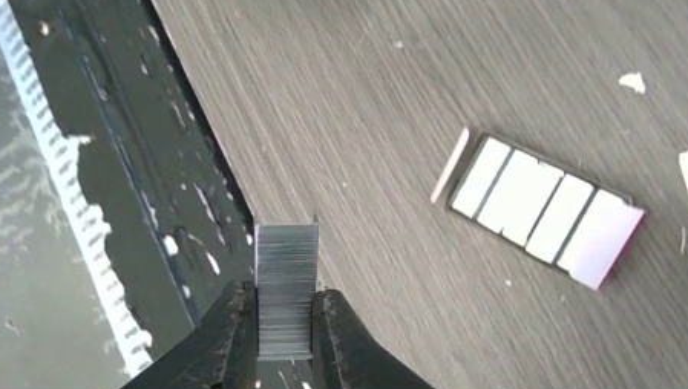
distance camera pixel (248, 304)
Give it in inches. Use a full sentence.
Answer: In camera coordinates, pixel (248, 304) has a depth of 5.1 in.
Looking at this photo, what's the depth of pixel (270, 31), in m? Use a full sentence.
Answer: From the lens, pixel (270, 31) is about 0.356 m away.
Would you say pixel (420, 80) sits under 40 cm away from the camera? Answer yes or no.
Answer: yes
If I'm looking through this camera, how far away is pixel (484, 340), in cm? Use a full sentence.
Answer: From the viewpoint of this photo, pixel (484, 340) is 30.1 cm away.
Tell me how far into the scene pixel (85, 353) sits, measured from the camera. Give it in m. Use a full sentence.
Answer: From where the picture was taken, pixel (85, 353) is about 0.425 m away.
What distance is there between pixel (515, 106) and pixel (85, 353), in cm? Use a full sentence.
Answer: Pixel (515, 106) and pixel (85, 353) are 31.3 cm apart.
